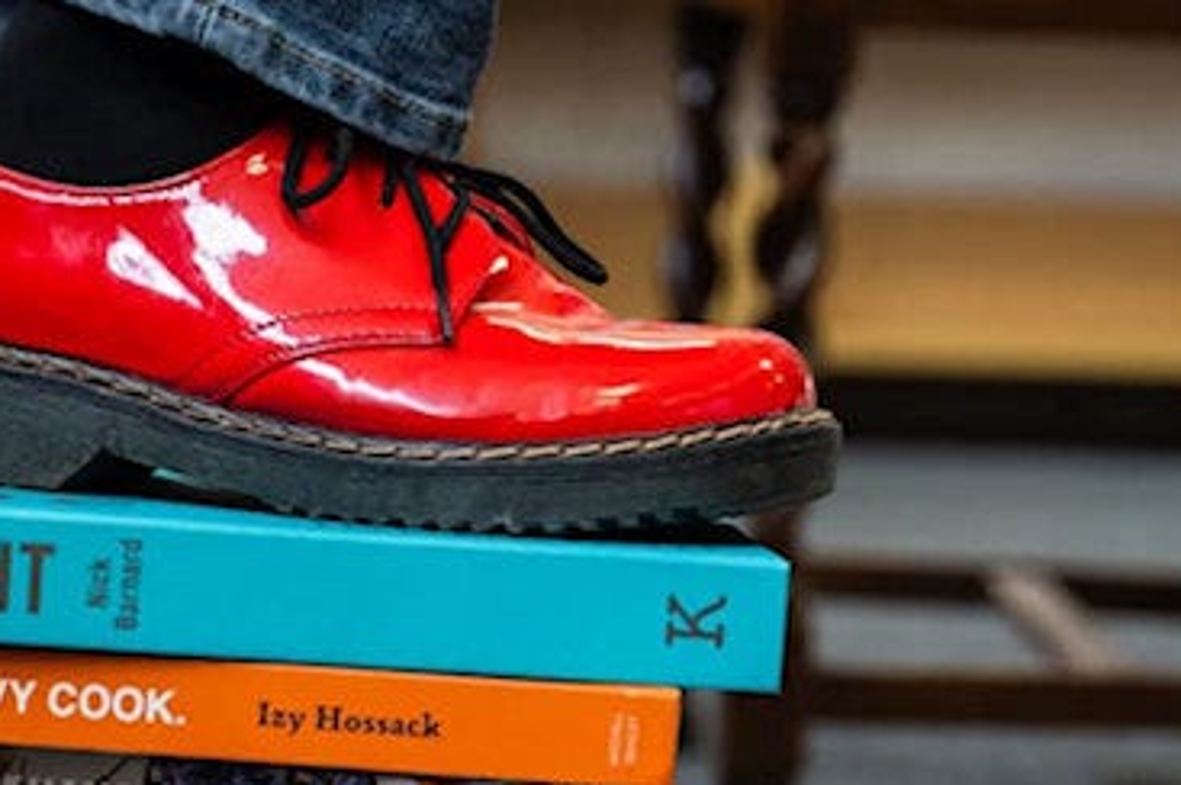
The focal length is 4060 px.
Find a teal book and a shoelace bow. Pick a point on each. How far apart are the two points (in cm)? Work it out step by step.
Teal book: at (185, 577), depth: about 86.9 cm
Shoelace bow: at (423, 207), depth: about 94.7 cm
Offset across the image: about 10.0 cm
Depth offset = 94.7 - 86.9 = 7.8 cm
Distance = sqrt(offset across the image^2 + depth offset^2) = sqrt(10.0^2 + 7.8^2) = 12.7 cm
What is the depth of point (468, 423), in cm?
91.8
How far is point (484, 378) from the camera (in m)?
0.922
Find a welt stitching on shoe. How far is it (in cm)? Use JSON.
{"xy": [281, 429], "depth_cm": 92.3}
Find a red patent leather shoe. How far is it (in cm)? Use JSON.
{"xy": [288, 345], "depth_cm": 92.9}
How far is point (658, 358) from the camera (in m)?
0.917
